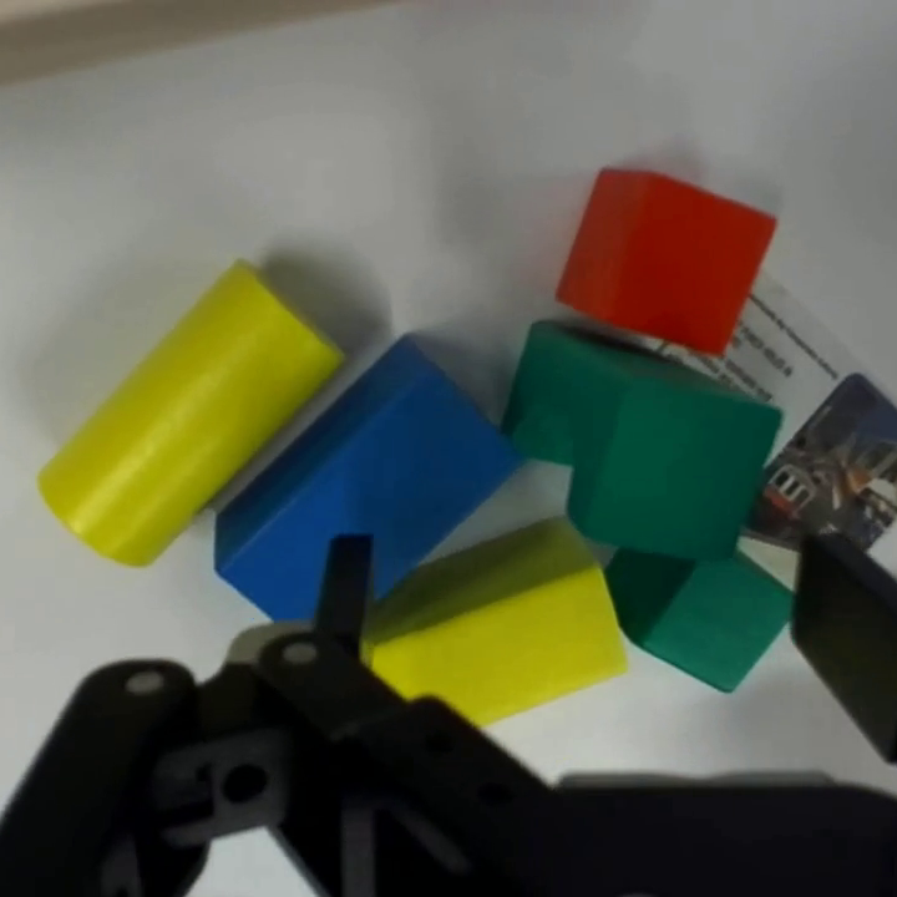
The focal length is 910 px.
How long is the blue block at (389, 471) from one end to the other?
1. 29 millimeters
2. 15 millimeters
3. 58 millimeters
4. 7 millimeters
3

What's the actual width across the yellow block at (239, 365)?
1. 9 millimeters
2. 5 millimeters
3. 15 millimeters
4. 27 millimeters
4

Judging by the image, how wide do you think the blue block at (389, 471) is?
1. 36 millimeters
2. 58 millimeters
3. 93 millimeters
1

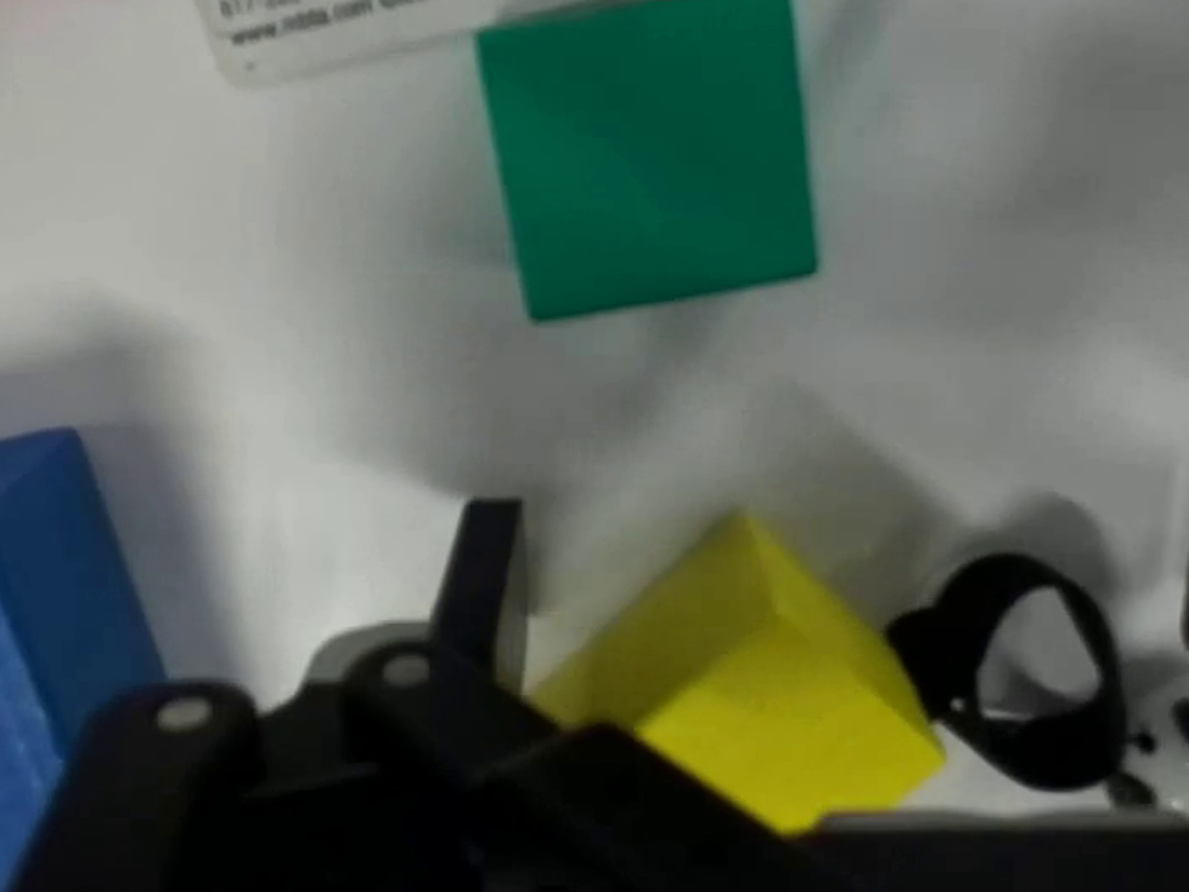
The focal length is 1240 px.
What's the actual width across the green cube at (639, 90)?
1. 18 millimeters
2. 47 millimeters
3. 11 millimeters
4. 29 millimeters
4

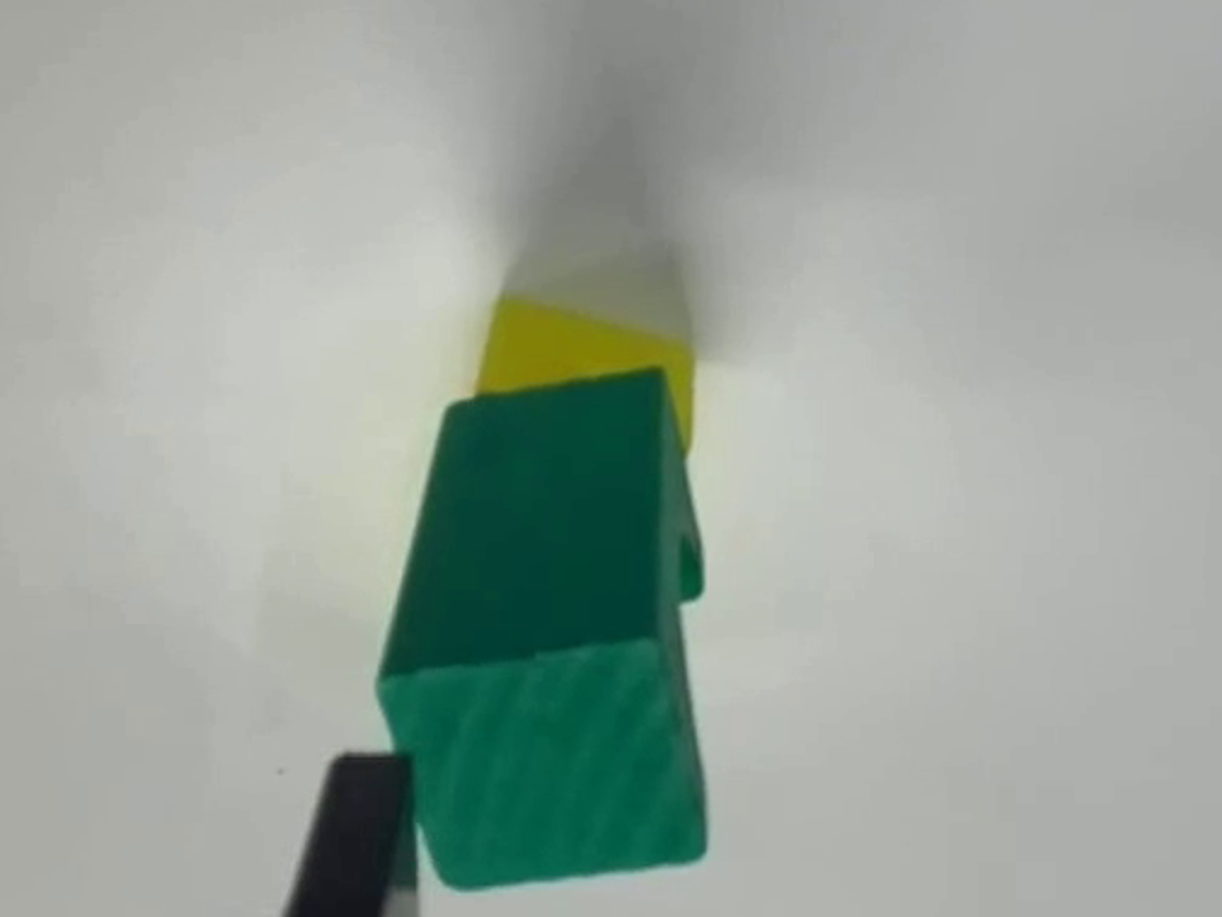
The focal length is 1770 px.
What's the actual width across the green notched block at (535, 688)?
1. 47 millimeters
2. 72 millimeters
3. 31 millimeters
3

